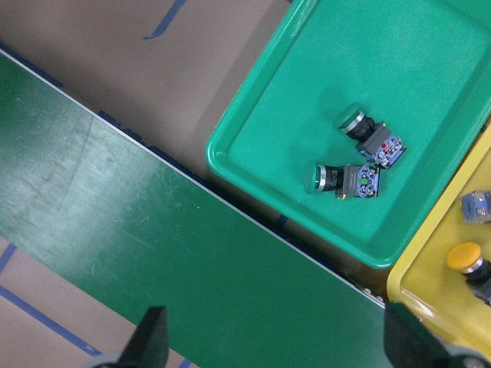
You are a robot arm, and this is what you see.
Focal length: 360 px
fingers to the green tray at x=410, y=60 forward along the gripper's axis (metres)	0.278
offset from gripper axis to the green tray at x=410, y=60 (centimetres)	17.8 to the right; 17.2 up
